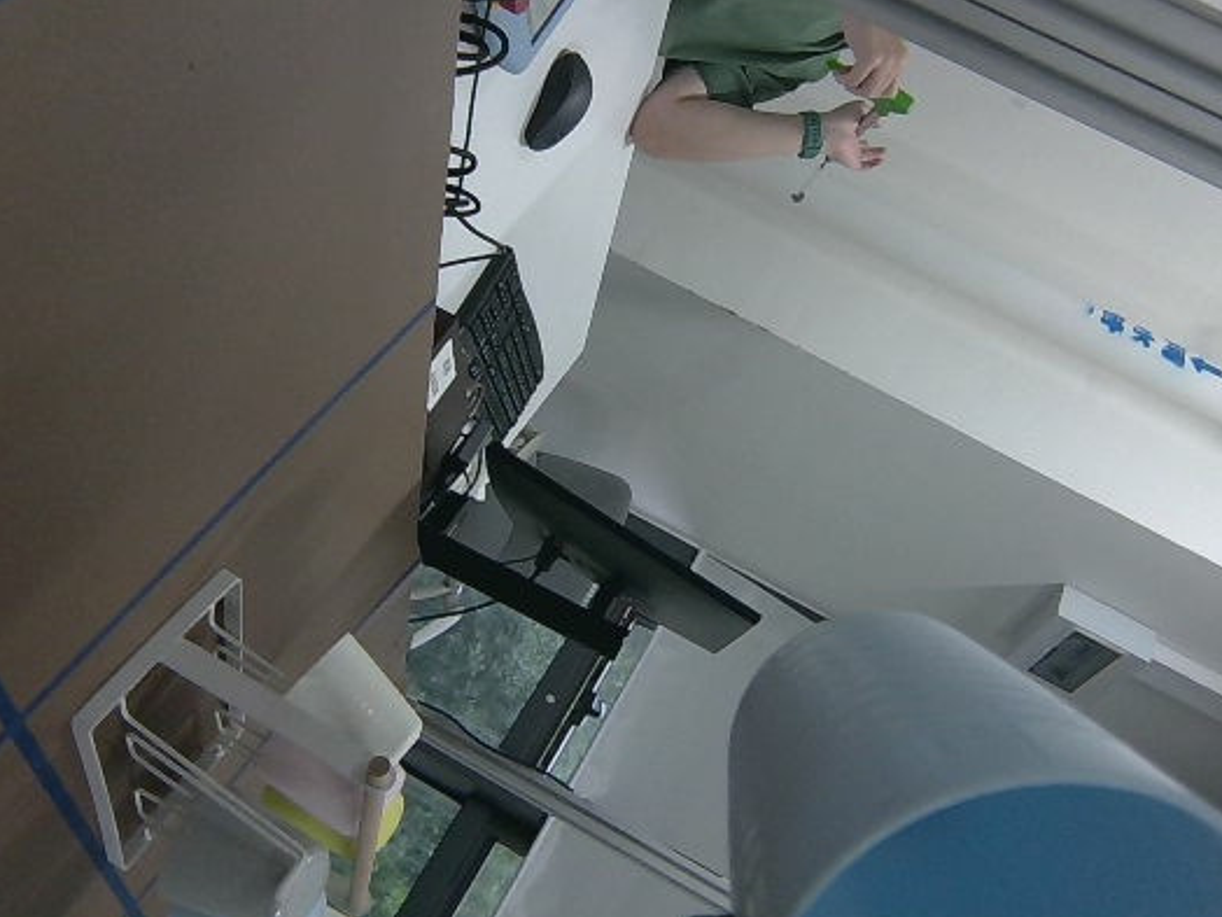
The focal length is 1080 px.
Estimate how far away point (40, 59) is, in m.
0.38
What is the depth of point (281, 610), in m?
0.86
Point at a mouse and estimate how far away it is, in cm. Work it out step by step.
Position in the image: (565, 89)
Edge pixels: (542, 151), (582, 56)
Size in the image = √((582 - 542)² + (151 - 56)²) = 103 px
Physical size ≈ 10.6 cm
Distance from the camera = focal length · physical size / size in the image = 1080 · 10.6 / 103 = 111.1 cm
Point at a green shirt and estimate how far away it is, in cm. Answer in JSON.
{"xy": [756, 36], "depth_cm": 145.1}
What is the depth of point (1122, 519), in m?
2.36
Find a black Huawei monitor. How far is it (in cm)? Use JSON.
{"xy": [637, 572], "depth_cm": 113.6}
